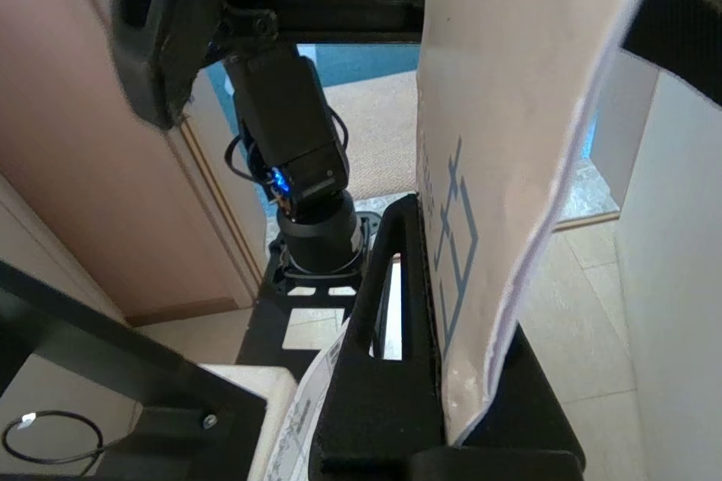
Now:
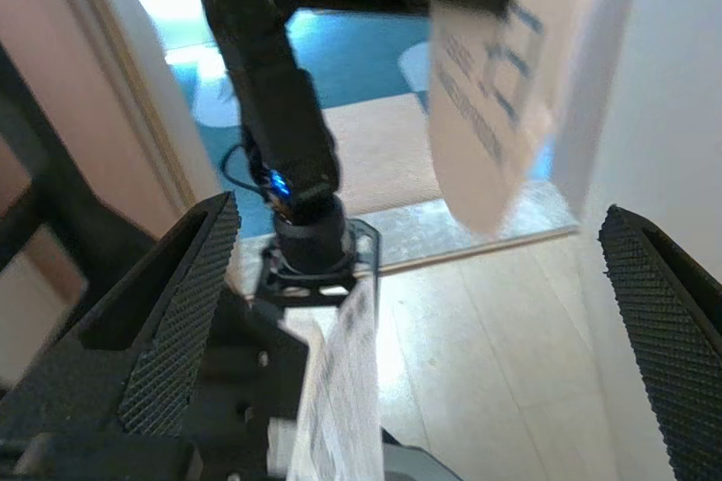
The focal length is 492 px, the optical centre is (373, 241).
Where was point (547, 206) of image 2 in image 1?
[587, 190]
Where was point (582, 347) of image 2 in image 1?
[616, 343]
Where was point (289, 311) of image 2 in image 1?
[295, 313]
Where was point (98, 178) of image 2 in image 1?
[119, 158]
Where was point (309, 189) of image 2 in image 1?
[311, 187]
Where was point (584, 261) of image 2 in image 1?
[623, 249]
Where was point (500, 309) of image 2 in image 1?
[531, 298]
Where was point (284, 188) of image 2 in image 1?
[285, 186]
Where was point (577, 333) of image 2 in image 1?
[612, 327]
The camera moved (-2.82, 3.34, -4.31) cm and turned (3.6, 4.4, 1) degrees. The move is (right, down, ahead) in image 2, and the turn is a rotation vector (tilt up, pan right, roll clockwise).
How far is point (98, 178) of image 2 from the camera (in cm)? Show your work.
Match in image 1: (119, 158)
Lens distortion: small
Without the rotation = (119, 158) rotated by (-3.6, -4.4, -1) degrees = (70, 191)
Disparity in x = 70 - 98 = -28 px
Pixels from centre = 70 - 373 = -303 px
Depth = (focal length * move right - pixels from centre * move ahead) / disparity = (492 * (-2.82) - (-303) * (-4.31)) / (-28) = (-1387.44 - 1305.93) / (-28) = -2693.37 / (-28) = 96.2 cm
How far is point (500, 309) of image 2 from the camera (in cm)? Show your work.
Match in image 1: (531, 298)
Lens distortion: small
Without the rotation = (531, 298) rotated by (-3.6, -4.4, -1) degrees = (493, 326)
Disparity in y = 326 - 309 = 17 px
Pixels from centre = 326 - 241 = 85 px
Depth = (focal length * move down - pixels from centre * move ahead) / disparity = (492 * 3.34 - 85 * (-4.31)) / 17 = (1643.28 - (-366.35)) / 17 = 2009.63 / 17 = 118.2 cm
